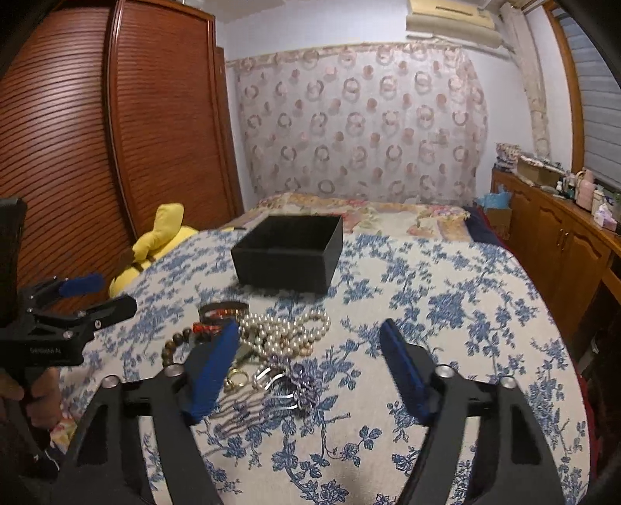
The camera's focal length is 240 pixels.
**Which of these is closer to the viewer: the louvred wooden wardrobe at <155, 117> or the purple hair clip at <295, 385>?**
the purple hair clip

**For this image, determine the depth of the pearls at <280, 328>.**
23.9 centimetres

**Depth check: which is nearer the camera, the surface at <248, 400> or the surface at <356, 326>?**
the surface at <248, 400>

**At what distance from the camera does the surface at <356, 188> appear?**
212.4 centimetres

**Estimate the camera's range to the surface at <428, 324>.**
23.1 centimetres

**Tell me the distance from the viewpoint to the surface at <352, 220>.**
125.6 centimetres

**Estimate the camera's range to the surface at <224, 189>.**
136.0 centimetres

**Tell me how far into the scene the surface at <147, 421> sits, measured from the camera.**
14.8 centimetres

